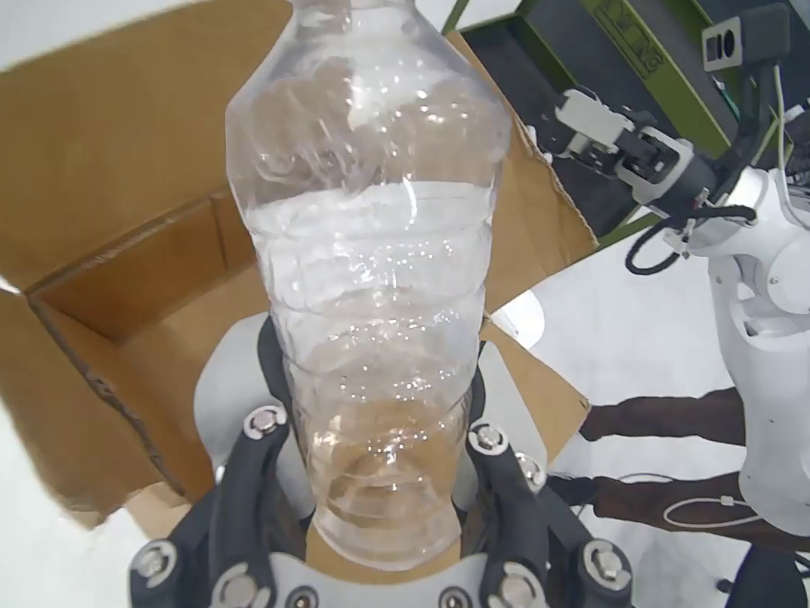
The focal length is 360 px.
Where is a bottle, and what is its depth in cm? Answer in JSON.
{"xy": [347, 150], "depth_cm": 7.6}
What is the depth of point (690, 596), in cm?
141.2
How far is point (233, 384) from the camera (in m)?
0.101
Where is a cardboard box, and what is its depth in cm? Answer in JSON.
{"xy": [78, 167], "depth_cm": 22.2}
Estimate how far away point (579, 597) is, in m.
0.066
